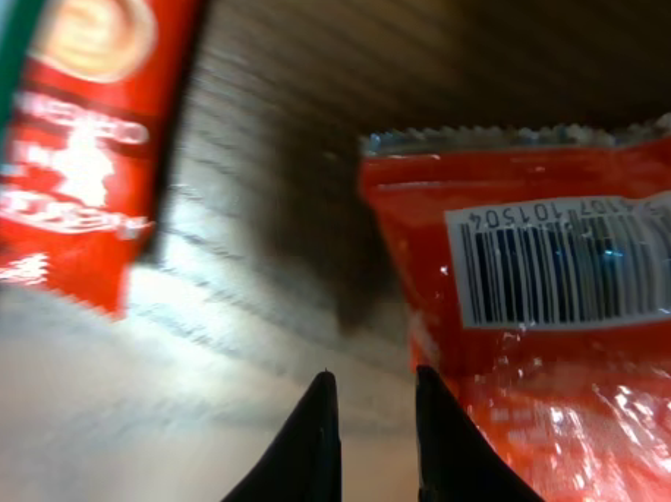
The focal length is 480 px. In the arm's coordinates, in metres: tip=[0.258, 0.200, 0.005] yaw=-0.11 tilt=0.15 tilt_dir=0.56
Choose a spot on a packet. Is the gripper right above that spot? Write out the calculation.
Packet: at (614, 258)
Where the gripper would land: (355, 359)
Gap right in the image ≈ 0.050 m
Gap up in the image ≈ 0.030 m
Image right, in the arm's axes = (cos(yaw), sin(yaw)) = (cos(-0.11), sin(-0.11)) = (0.994, -0.110)
Image up, in the arm's axes = (-sin(yaw), cos(yaw)) = (0.110, 0.994)
Move = gap right · image right + gap up · image up = 0.050 · (0.994, -0.110) + 0.030 · (0.110, 0.994) = (0.053, 0.024) m
New position = tip + move = (0.258, 0.200) + (0.053, 0.024) = (0.311, 0.224) m
Distance to move = √(0.053² + 0.024²) = 0.058 m
Lined up (within 0.02 m)? 0.058 ≥ 0.02, so no
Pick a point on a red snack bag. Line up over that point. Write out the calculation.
Red snack bag: at (65, 224)
Where the gripper would land: (355, 359)
Gap right in the image ≈ -0.053 m
Gap up in the image ≈ 0.038 m
Image right, in the arm's axes = (cos(yaw), sin(yaw)) = (cos(-0.11), sin(-0.11)) = (0.994, -0.110)
Image up, in the arm's axes = (-sin(yaw), cos(yaw)) = (0.110, 0.994)
Move = gap right · image right + gap up · image up = -0.053 · (0.994, -0.110) + 0.038 · (0.110, 0.994) = (-0.049, 0.044) m
New position = tip + move = (0.258, 0.200) + (-0.049, 0.044) = (0.209, 0.244) m
Distance to move = √((-0.049)² + 0.044²) = 0.066 m
Lined up before moving (within 0.02 m)? 0.066 ≥ 0.02, so no
